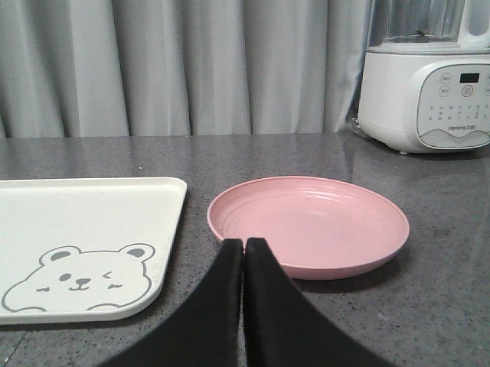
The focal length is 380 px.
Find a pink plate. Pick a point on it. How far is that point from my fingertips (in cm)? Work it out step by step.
Where the fingertips would meet: at (244, 266), depth ≈ 12.0 cm
Pink plate: at (306, 222), depth ≈ 41.1 cm
Ahead = object depth - fingertip depth = 41.1 - 12.0 = 29.1 cm
Right of the fingertips ≈ 6.7 cm
Down from the fingertips ≈ 2.5 cm
Total distance = √(ahead² + right² + down²) = √(29.1² + 6.7² + 2.5²) = 30.0 cm
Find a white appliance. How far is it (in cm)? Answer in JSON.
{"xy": [425, 85], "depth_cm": 57.5}
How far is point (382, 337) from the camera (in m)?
0.266
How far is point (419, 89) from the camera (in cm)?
58.0
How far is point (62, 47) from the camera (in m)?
0.744
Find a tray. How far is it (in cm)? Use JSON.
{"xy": [77, 245], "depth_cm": 37.7}
